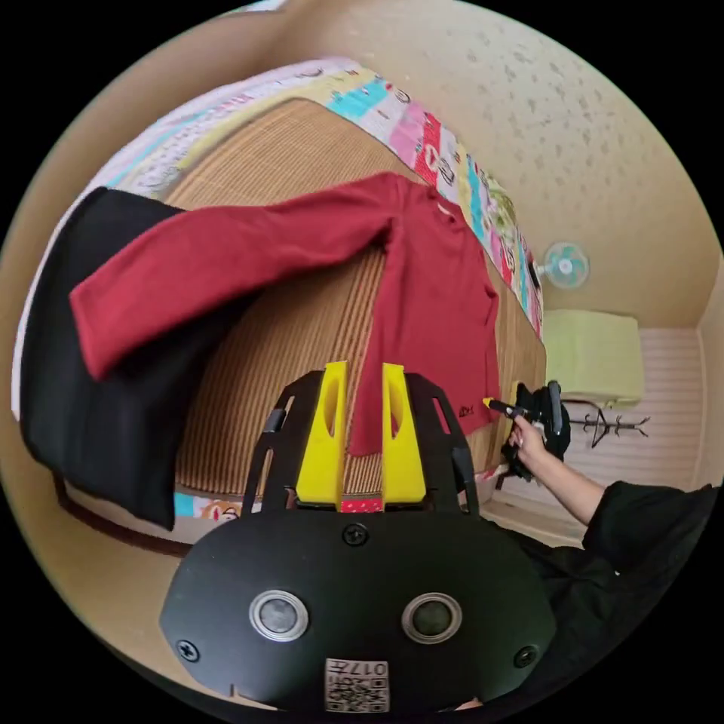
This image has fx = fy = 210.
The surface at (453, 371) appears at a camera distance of 52.4 centimeters.
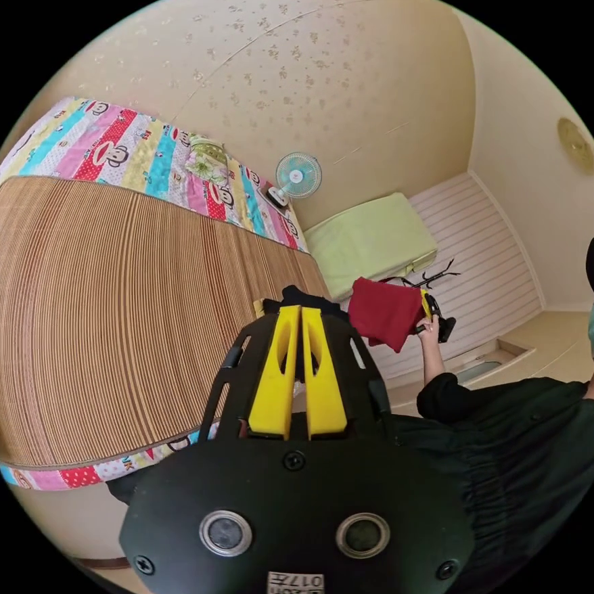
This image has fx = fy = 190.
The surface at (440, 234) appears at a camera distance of 199.8 centimeters.
